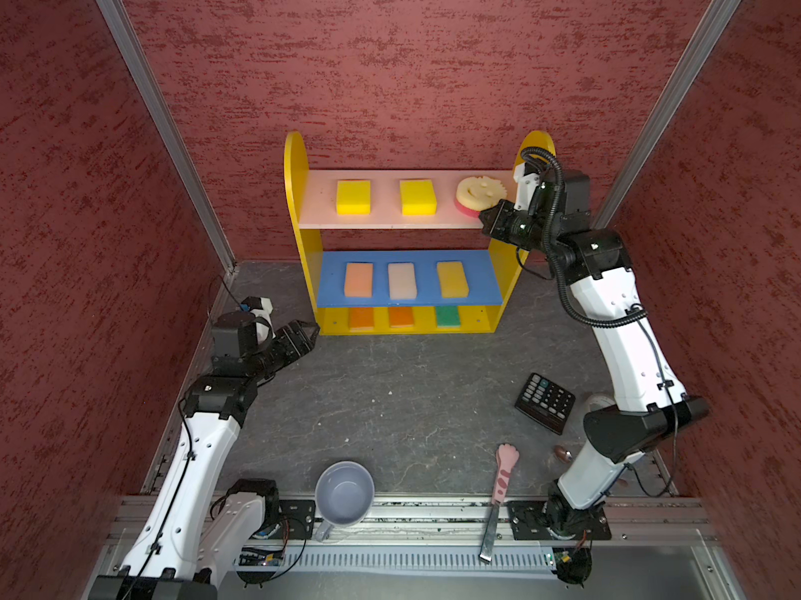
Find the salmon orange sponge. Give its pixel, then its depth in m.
(359, 277), 0.972 m
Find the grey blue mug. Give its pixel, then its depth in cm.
(346, 490), 78.7 cm
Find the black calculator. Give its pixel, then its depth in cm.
(547, 403), 89.8 cm
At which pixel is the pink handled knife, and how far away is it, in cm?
(507, 457), 81.5 cm
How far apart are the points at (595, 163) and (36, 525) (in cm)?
140.9
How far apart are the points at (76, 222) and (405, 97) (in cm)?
71.6
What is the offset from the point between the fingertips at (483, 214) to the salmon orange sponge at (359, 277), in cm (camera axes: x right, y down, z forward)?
-26.6, 11.2, 24.8
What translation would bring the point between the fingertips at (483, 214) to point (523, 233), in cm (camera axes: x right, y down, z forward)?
3.1, 6.1, -12.9
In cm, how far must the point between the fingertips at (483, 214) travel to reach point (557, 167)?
24.3
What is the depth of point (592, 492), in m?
0.593
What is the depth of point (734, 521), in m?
0.704
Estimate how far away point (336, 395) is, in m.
0.940
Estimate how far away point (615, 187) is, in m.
1.028
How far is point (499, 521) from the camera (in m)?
0.747
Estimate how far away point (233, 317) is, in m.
0.575
